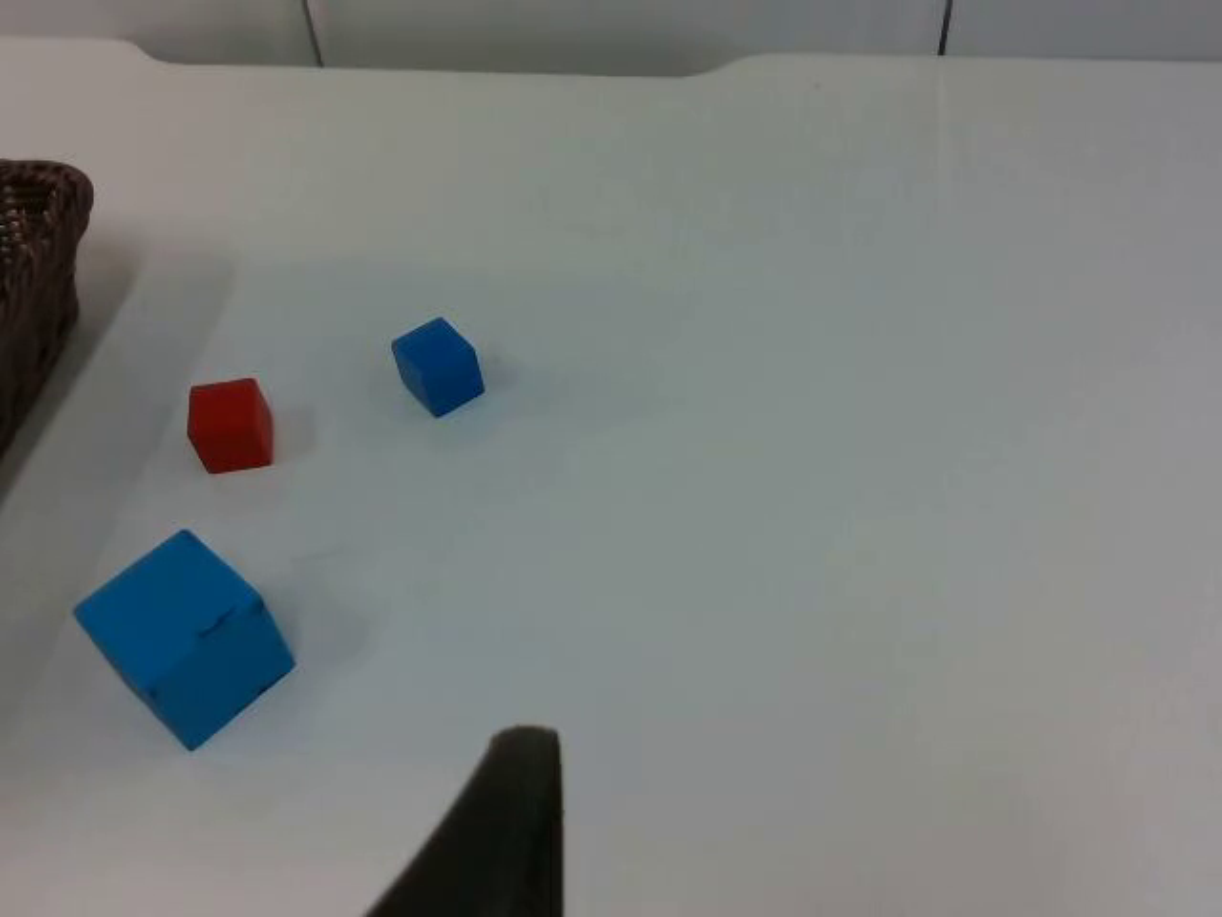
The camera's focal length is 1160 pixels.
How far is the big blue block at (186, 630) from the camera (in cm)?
42.9
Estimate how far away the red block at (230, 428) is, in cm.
51.3
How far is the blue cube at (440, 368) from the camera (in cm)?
52.6
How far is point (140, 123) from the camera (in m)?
0.72
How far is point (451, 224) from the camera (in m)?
0.64
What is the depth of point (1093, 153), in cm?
64.4
